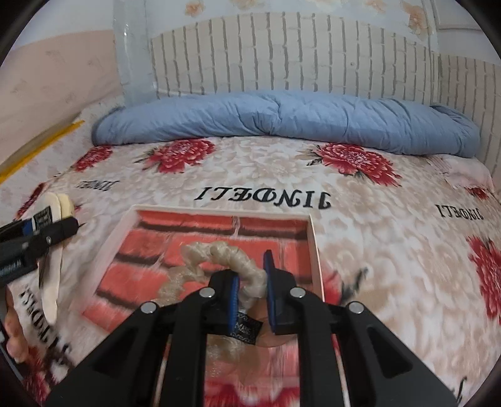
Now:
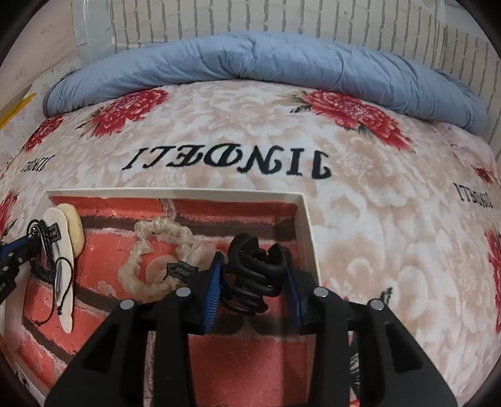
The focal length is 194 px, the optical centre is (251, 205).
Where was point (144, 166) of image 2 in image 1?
[212, 199]
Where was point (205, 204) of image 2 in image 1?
[258, 220]
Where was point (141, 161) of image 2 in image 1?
[209, 195]
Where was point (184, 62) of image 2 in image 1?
[226, 119]
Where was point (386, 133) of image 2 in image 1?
[378, 174]
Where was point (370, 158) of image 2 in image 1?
[359, 194]
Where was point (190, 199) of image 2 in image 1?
[250, 217]
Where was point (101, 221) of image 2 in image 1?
[186, 228]
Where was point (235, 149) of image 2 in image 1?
[272, 192]
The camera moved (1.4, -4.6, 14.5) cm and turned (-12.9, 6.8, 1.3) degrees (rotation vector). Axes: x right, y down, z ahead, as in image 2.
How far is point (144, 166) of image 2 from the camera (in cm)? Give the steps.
Match in image 1: (212, 199)
Lens distortion: too large to triangulate
Estimated depth ≈ 22.6 cm
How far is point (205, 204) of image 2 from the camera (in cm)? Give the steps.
Match in image 1: (258, 220)
Lens distortion: small
With the camera's turn undone = (258, 220) rotated by (12.9, -6.8, -1.3) degrees = (235, 176)
Parallax in x = 235 - 205 = 30 px
Pixels from centre = 235 - 251 = -16 px
Depth = (focal length * move right - pixels from centre * move ahead) / parallax = (194 * 1.4 - (-16) * 14.5) / 30 = (271.6 - (-232)) / 30 = 503.6 / 30 = 16.8 cm
